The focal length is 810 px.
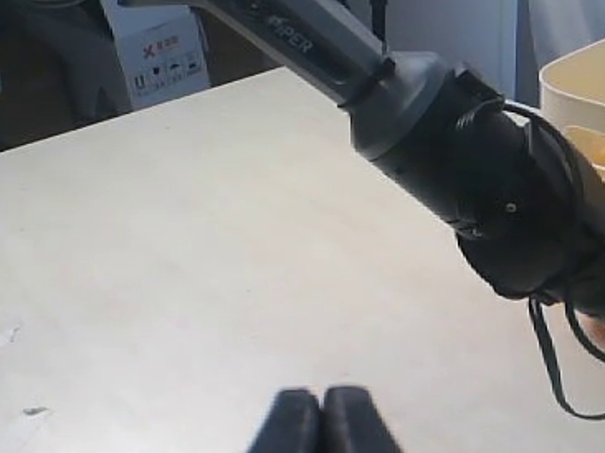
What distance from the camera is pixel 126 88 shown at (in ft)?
5.942

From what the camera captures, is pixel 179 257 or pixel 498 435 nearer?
pixel 498 435

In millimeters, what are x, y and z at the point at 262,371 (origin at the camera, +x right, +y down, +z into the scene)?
(-29, 103, 578)

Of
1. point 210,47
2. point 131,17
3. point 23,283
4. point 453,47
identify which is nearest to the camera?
point 23,283

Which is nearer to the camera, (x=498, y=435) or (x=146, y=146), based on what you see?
(x=498, y=435)

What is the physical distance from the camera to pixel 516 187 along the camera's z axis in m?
0.351

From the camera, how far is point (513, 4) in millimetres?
1369

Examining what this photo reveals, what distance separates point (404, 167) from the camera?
35.9cm

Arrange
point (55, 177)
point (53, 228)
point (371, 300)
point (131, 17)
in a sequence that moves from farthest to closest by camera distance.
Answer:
point (131, 17), point (55, 177), point (53, 228), point (371, 300)

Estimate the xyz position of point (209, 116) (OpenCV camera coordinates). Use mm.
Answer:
(-117, -138, 1024)

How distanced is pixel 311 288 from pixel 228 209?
17.0cm

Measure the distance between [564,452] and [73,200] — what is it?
0.556m

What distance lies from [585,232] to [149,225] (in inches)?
19.82

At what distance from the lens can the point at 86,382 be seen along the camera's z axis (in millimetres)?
586

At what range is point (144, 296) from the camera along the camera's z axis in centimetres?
67.6

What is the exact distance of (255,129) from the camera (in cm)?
97.2

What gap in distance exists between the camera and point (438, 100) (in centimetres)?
34.7

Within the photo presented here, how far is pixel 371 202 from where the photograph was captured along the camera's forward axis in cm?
78.4

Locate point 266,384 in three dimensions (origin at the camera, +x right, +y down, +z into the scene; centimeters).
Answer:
(-2.5, 11.0, 56.6)

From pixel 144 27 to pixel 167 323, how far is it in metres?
1.293

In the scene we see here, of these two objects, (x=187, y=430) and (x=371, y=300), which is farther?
(x=371, y=300)

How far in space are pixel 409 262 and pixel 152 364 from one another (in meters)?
0.229

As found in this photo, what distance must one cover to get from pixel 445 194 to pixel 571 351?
0.260 metres
